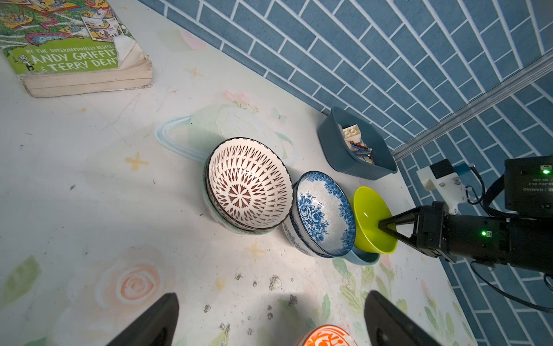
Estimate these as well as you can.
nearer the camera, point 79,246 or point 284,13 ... point 79,246
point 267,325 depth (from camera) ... 24 cm
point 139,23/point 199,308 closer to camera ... point 199,308
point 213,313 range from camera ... 21 cm
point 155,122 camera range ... 27 cm
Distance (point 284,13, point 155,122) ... 36 cm
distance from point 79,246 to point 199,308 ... 13 cm
